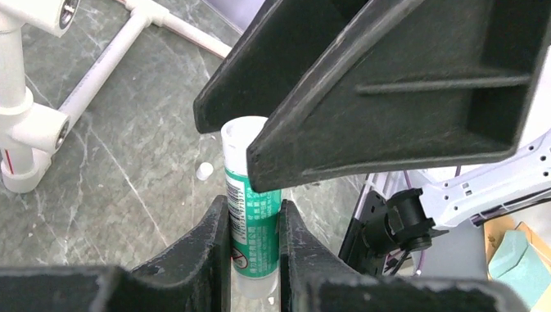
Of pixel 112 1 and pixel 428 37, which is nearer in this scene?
pixel 428 37

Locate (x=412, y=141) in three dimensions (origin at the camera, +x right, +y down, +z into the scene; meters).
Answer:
(0.041, -0.004, 0.105)

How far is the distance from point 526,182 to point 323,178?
1.413 feet

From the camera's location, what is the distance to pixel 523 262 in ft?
2.690

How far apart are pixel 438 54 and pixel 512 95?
0.083 ft

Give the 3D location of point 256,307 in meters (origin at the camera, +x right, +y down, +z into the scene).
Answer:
(-0.025, 0.205, 0.473)

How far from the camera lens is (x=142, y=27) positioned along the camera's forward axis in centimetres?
59.7

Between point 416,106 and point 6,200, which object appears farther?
point 6,200

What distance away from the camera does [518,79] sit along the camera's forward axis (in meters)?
0.097

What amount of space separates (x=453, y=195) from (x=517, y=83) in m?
0.426

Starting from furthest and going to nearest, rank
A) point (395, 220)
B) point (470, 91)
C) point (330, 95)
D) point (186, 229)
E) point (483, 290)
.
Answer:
point (395, 220) > point (186, 229) > point (470, 91) > point (330, 95) > point (483, 290)

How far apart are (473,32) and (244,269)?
0.107m

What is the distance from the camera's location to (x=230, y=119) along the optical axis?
0.433ft

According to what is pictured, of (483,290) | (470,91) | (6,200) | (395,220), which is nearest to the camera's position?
(483,290)

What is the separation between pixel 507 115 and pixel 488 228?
86.5cm

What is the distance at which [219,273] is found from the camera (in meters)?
0.076

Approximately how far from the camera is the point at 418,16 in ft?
0.298

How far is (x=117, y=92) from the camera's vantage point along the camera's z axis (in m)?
0.530

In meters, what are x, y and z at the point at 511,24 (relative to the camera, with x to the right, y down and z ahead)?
(0.065, -0.036, 0.098)

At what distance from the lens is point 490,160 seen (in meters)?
0.104

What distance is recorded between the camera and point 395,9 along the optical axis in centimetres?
8.5

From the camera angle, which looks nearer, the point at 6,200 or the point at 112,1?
the point at 6,200

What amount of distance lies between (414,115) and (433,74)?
1.2 cm
